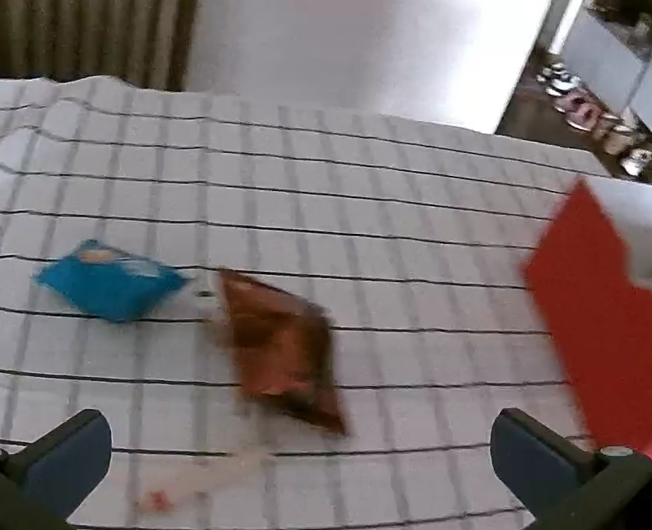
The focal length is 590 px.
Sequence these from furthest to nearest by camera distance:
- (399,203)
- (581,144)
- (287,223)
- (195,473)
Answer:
(581,144) > (399,203) > (287,223) > (195,473)

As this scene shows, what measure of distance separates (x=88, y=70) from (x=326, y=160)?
2.574 ft

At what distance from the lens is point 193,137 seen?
1.682 ft

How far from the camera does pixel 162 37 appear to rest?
40.24 inches

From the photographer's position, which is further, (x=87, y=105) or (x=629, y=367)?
(x=87, y=105)

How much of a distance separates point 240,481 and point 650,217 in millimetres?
405

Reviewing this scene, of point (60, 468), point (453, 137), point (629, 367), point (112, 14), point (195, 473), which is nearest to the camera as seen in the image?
point (60, 468)

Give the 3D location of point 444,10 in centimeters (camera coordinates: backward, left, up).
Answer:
(-118.0, -25.7, 54.7)

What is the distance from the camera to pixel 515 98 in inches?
101.35

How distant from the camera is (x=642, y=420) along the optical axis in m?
0.338

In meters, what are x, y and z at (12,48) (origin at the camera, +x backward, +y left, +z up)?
(-1.021, 0.628, 0.440)

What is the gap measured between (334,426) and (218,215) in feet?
0.634

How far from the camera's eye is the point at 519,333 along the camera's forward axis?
0.442 meters

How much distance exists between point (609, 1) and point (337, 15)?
2209 mm

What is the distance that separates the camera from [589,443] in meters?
0.382

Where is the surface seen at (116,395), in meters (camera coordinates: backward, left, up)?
(-0.327, 0.123, -0.076)

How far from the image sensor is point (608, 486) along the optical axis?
0.081 metres

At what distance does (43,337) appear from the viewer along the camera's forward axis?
339 millimetres

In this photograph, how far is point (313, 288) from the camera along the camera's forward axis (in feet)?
1.384

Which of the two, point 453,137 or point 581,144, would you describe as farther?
point 581,144

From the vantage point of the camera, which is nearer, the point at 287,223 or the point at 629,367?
the point at 629,367

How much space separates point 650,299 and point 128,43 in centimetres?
100.6

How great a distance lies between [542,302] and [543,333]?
0.029m
